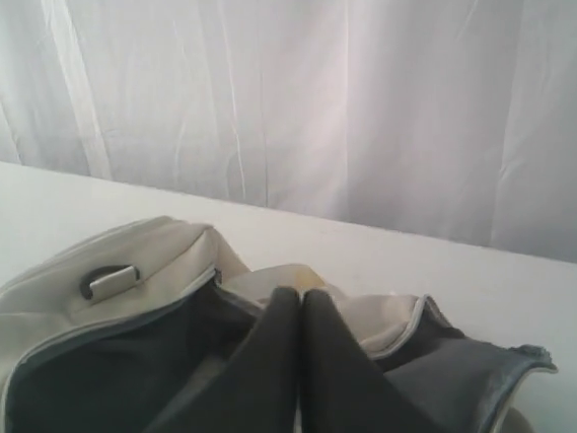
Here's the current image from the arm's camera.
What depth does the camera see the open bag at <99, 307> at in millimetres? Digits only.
441

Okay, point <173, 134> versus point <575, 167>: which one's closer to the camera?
point <575, 167>

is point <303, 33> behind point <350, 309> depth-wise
Yes.

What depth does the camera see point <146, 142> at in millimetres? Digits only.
1092

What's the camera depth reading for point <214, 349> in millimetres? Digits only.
499

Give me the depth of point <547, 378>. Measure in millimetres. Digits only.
526

